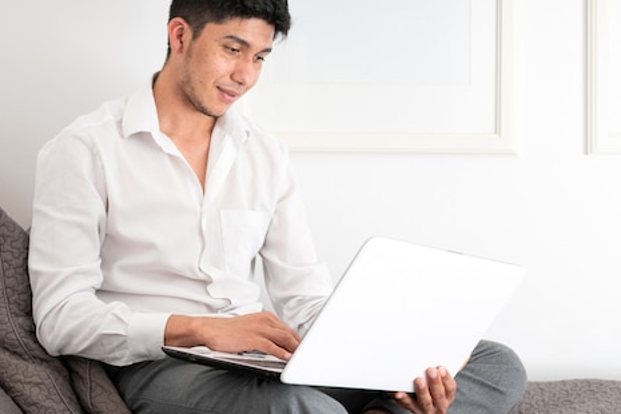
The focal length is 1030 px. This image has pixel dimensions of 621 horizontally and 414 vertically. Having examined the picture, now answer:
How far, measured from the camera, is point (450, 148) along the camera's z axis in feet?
7.49

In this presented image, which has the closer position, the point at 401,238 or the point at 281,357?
the point at 281,357

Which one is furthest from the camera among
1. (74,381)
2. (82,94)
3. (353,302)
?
(82,94)

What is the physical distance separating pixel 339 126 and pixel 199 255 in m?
0.59

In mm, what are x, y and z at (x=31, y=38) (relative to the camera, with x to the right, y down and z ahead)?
(-607, -368, 2253)

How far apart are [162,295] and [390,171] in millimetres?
702

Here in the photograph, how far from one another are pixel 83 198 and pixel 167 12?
2.15 ft

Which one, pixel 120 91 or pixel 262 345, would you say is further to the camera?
pixel 120 91

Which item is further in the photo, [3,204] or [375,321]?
[3,204]

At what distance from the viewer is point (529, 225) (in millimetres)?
2330

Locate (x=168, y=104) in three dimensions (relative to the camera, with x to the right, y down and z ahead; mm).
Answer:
(-257, -185, 1877)

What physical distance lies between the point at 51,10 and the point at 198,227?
722mm

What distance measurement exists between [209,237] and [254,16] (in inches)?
15.7

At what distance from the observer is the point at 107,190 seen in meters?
1.78

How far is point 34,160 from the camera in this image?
2.29 metres

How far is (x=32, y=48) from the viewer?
226 centimetres

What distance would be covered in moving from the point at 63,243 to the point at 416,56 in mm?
945

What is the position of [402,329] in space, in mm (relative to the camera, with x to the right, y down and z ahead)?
(128, 170, 1441)

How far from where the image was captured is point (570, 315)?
2.36 metres

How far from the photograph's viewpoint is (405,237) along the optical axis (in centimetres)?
234

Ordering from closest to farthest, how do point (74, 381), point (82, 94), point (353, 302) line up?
point (353, 302), point (74, 381), point (82, 94)

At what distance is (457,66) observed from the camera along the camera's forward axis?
2.27 m

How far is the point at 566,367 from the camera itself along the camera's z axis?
2.38 m
